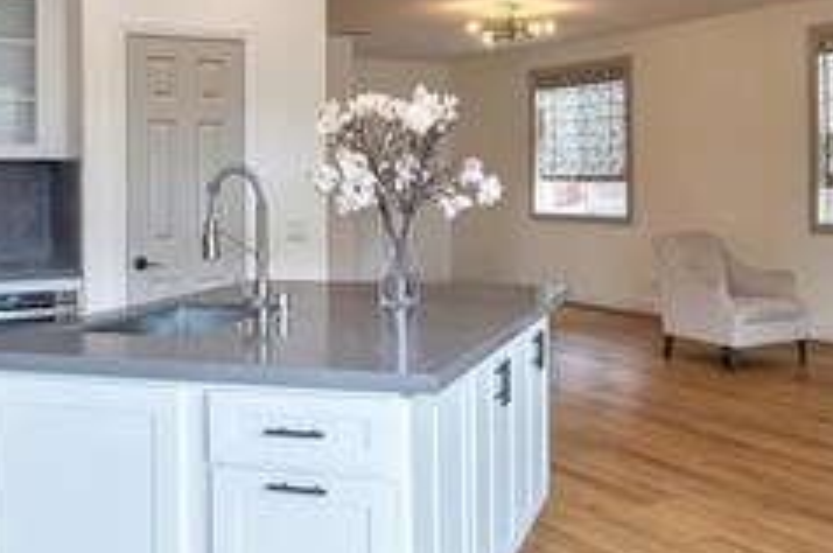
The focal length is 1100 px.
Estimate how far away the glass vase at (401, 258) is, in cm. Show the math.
Edge pixels: (399, 219), (399, 312)
Actual size ≈ 27.5 cm
Size in the image = 312 − 219 = 93 px
Depth = focal length × actual size ÷ size in the image = 1100 × 27.5 ÷ 93 = 325.3 cm
